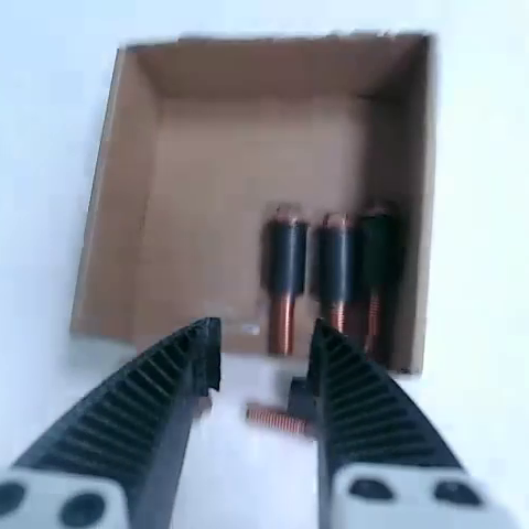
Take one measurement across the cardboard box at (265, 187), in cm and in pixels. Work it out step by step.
Actual size ~ 15.3 cm
Edge pixels: (96, 171), (430, 204)
Size in the image = sqrt((430 - 96)**2 + (204 - 171)**2) = 336 px
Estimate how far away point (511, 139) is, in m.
0.248
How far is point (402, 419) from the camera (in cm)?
9.4
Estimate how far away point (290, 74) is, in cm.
25.5
